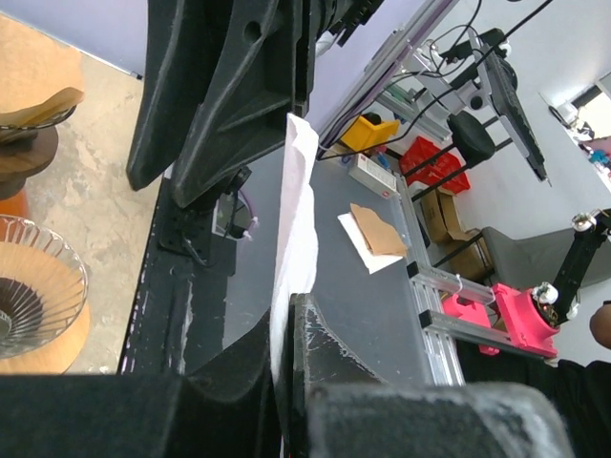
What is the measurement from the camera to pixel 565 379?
94.8 centimetres

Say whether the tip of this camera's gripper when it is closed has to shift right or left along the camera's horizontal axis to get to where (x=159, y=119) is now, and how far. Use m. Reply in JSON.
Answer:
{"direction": "left", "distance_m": 0.064}

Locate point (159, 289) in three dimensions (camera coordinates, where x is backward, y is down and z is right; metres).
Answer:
(-0.512, 0.075, -0.180)

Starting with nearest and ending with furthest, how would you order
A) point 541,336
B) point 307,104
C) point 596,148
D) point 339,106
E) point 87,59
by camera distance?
point 307,104 < point 87,59 < point 339,106 < point 541,336 < point 596,148

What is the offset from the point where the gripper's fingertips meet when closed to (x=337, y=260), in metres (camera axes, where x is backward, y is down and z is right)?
(-0.582, 0.029, 0.060)

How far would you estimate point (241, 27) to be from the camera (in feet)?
0.58

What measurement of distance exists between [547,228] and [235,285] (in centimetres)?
251.2

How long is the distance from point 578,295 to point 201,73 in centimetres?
96.1

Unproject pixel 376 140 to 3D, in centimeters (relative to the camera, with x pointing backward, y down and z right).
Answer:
(-96.4, -20.8, 16.8)

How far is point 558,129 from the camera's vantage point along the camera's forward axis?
261.1 centimetres

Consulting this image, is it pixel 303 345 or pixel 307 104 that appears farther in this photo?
pixel 307 104

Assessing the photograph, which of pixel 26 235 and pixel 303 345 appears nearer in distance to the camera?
pixel 303 345

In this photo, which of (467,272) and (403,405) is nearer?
(403,405)

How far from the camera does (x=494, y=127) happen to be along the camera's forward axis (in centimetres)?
234.9

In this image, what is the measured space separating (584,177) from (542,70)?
76.8cm

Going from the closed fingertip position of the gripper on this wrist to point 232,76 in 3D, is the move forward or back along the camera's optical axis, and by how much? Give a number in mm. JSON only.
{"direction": "forward", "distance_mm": 31}

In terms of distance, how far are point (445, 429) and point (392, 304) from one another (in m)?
0.75

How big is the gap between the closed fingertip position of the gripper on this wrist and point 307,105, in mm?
134

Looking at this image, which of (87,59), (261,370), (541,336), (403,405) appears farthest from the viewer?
(541,336)

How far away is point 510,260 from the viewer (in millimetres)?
2239

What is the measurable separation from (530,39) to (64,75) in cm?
280.5

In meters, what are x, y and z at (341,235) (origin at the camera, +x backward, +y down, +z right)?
(-0.778, 0.012, 0.068)

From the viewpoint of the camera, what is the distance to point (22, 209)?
0.44m

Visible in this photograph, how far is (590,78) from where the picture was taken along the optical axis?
8.867 ft

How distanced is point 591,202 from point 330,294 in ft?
7.71

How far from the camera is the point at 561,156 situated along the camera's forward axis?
254.8 cm

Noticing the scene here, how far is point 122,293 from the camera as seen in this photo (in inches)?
19.23
